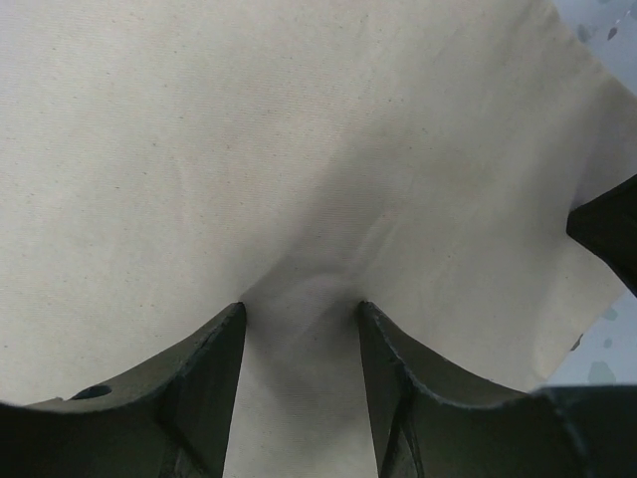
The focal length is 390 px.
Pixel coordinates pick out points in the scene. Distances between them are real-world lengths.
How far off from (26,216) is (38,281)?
0.023m

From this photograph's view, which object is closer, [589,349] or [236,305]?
[236,305]

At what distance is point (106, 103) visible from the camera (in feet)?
0.420

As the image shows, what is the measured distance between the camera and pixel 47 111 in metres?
0.125

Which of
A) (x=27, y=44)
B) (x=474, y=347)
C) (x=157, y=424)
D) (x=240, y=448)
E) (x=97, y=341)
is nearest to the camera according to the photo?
(x=157, y=424)

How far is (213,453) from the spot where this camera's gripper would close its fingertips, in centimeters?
6.1

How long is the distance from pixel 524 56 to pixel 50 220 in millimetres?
193

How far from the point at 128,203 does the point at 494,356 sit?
7.36 inches

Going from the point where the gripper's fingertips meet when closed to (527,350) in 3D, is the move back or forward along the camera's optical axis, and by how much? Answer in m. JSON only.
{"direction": "forward", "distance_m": 0.056}

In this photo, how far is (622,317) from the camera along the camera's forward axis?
199mm

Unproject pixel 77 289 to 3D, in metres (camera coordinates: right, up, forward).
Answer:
(-0.088, -0.017, 0.137)

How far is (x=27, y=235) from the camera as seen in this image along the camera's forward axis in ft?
0.429

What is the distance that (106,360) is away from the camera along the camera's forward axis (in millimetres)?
143

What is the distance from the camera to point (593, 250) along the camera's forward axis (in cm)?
17.3

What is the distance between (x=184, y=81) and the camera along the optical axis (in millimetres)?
129

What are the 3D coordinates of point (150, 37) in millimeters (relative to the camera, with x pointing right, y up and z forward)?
(-56, 66, 124)

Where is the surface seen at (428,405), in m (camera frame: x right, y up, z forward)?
(0.016, -0.025, 0.060)

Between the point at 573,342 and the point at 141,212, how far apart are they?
8.51 inches

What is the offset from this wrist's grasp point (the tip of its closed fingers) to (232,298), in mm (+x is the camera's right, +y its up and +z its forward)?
(-28, 3, 3)

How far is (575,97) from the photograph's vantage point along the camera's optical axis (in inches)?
6.84

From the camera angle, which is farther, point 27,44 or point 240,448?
point 240,448

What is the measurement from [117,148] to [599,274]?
0.736 feet

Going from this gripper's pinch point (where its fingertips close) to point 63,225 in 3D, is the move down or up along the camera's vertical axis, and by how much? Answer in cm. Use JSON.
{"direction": "up", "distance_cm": 3.0}

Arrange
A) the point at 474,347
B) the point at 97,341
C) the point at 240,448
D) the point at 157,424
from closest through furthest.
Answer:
1. the point at 157,424
2. the point at 97,341
3. the point at 240,448
4. the point at 474,347

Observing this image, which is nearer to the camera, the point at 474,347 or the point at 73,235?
the point at 73,235

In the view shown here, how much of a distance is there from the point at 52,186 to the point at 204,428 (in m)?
0.098

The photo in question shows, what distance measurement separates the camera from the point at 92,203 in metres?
0.133
